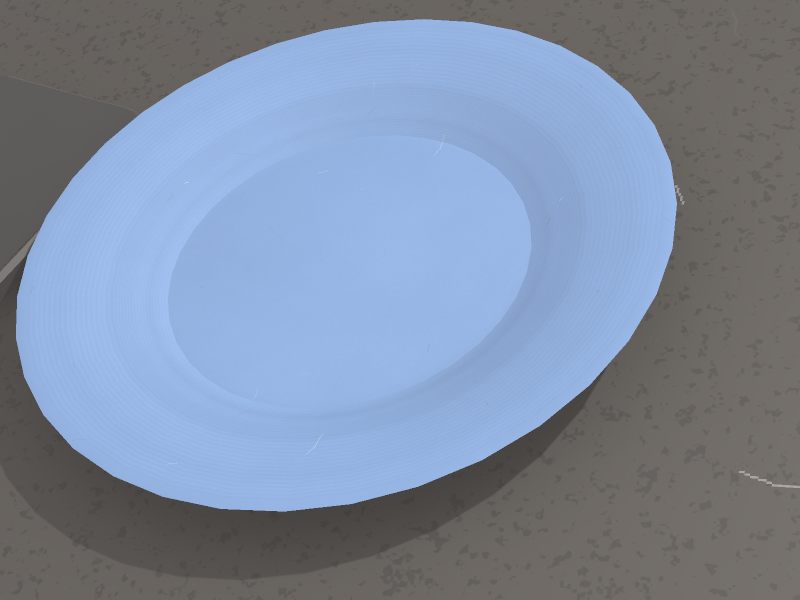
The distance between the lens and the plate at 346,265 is 15.9 inches.
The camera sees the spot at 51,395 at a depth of 14.9 inches.
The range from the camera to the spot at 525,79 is 16.8 inches.
